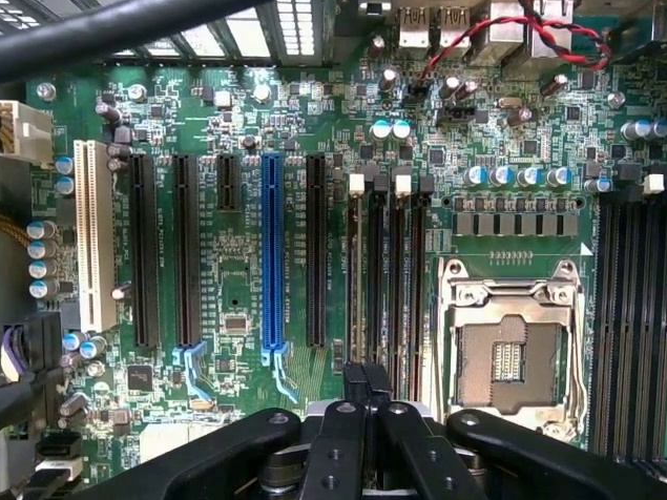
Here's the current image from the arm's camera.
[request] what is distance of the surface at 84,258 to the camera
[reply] I'd estimate 183 mm.
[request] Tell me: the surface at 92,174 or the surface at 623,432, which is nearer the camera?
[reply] The surface at 92,174 is in front.
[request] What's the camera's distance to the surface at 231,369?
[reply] I'd estimate 203 mm.
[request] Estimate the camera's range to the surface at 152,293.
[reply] It's roughly 196 mm from the lens.
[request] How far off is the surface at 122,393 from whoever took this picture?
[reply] The surface at 122,393 sits about 202 mm away.
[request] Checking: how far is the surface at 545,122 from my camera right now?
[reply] Looks like 200 mm.
